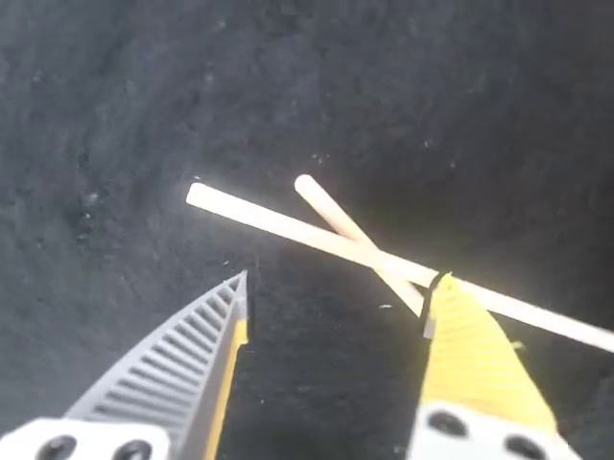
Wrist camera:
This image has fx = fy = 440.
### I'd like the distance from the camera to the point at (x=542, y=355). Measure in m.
0.165 m

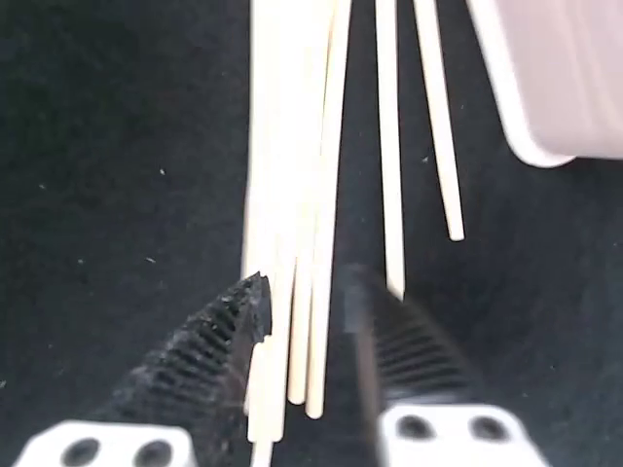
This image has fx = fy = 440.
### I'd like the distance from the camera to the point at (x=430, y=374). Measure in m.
0.090 m

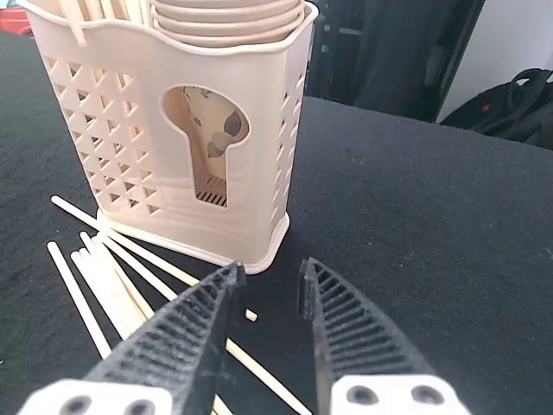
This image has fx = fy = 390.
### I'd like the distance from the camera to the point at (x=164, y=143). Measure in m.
0.223 m

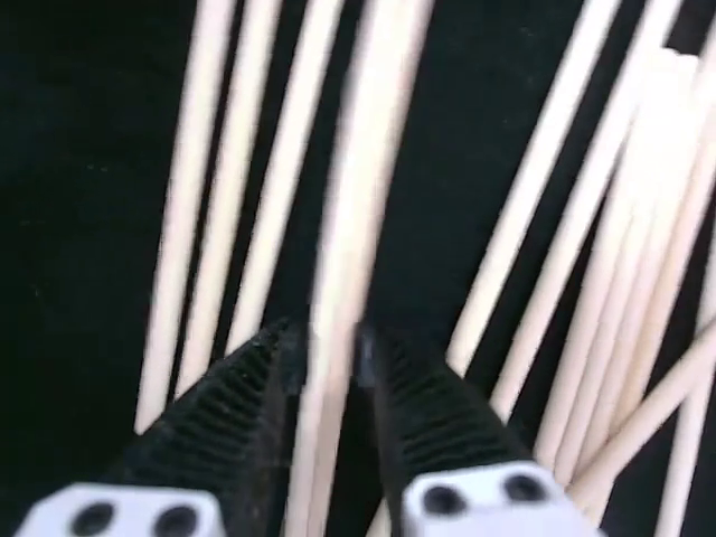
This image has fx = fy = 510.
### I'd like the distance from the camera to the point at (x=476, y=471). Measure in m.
0.080 m

